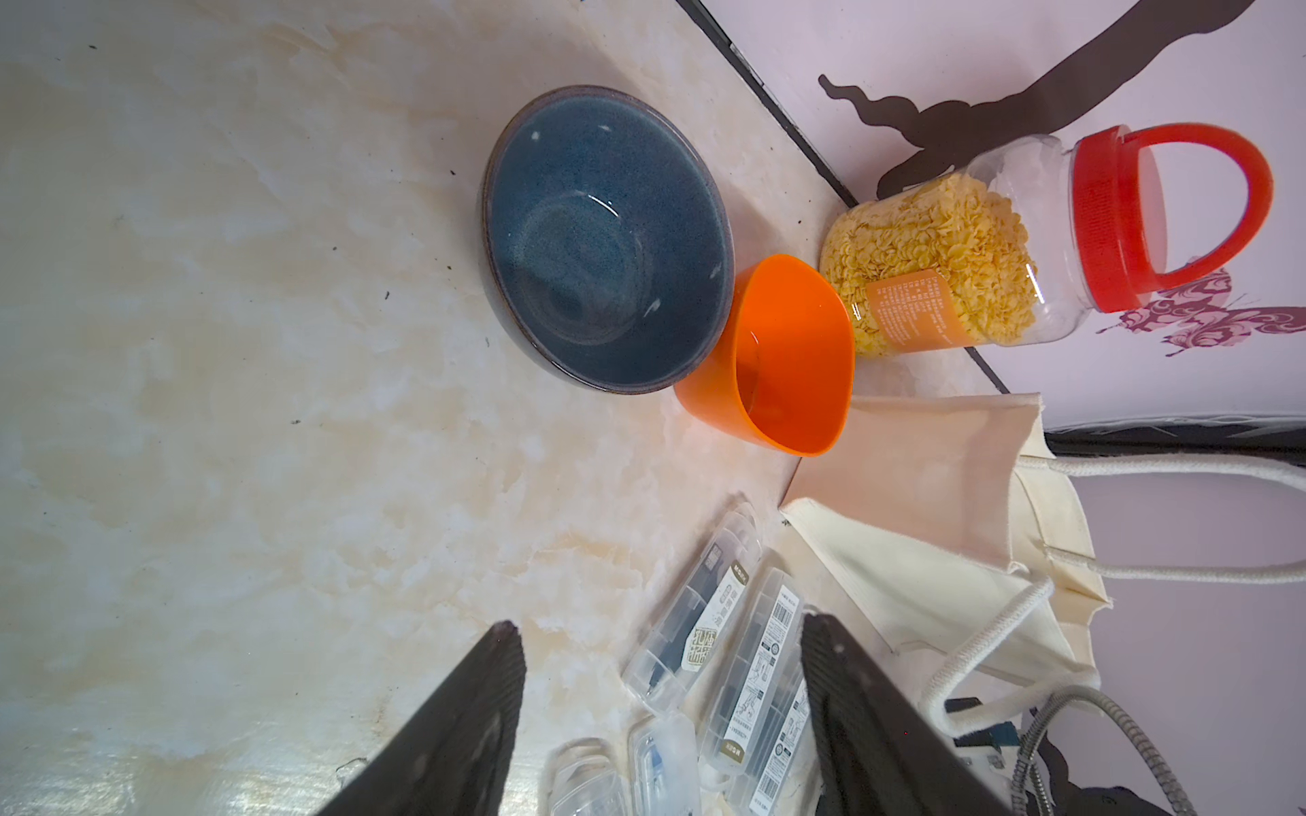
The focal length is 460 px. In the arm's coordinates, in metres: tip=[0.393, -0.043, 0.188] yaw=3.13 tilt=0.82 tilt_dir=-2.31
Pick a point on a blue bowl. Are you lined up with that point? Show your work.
Blue bowl: at (605, 228)
Going straight down, the gripper lands at: (465, 529)
Offset right in the image: about 0.070 m
Offset up in the image: about 0.164 m
Image right, in the arm's axes = (cos(yaw), sin(yaw)) = (cos(3.13), sin(3.13)) = (-1.000, 0.012)
Image up, in the arm's axes = (-sin(yaw), cos(yaw)) = (-0.012, -1.000)
Move = offset right * image right + offset up * image up = 0.070 * (-1.000, 0.012) + 0.164 * (-0.012, -1.000) = (-0.072, -0.163) m
New position = tip + move = (0.393, -0.043) + (-0.072, -0.163) = (0.321, -0.206) m
Distance to move = sqrt((-0.072)^2 + (-0.163)^2) = 0.178 m
Lined up (within 0.02 m)? 0.178 >= 0.02, so no
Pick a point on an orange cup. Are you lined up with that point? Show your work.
Orange cup: at (768, 389)
Going straight down, the gripper lands at: (465, 529)
Offset right in the image: about 0.215 m
Offset up in the image: about 0.081 m
Image right, in the arm's axes = (cos(yaw), sin(yaw)) = (cos(3.13), sin(3.13)) = (-1.000, 0.012)
Image up, in the arm's axes = (-sin(yaw), cos(yaw)) = (-0.012, -1.000)
Move = offset right * image right + offset up * image up = 0.215 * (-1.000, 0.012) + 0.081 * (-0.012, -1.000) = (-0.216, -0.078) m
New position = tip + move = (0.393, -0.043) + (-0.216, -0.078) = (0.177, -0.121) m
Distance to move = sqrt((-0.216)^2 + (-0.078)^2) = 0.230 m
Lined up (within 0.02 m)? 0.230 >= 0.02, so no
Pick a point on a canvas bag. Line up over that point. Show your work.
Canvas bag: at (936, 511)
Going straight down, the gripper lands at: (465, 529)
Offset right in the image: about 0.260 m
Offset up in the image: about 0.001 m
Image right, in the arm's axes = (cos(yaw), sin(yaw)) = (cos(3.13), sin(3.13)) = (-1.000, 0.012)
Image up, in the arm's axes = (-sin(yaw), cos(yaw)) = (-0.012, -1.000)
Move = offset right * image right + offset up * image up = 0.260 * (-1.000, 0.012) + 0.001 * (-0.012, -1.000) = (-0.260, 0.002) m
New position = tip + move = (0.393, -0.043) + (-0.260, 0.002) = (0.133, -0.041) m
Distance to move = sqrt((-0.260)^2 + 0.002^2) = 0.260 m
Lined up before the move (within 0.02 m)? 0.260 >= 0.02, so no
